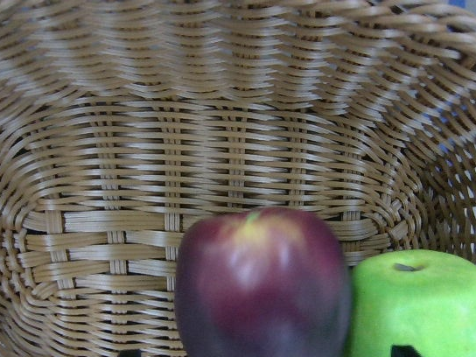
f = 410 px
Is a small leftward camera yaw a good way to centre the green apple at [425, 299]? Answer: No
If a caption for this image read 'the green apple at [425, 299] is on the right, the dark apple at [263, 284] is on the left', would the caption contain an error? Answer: No
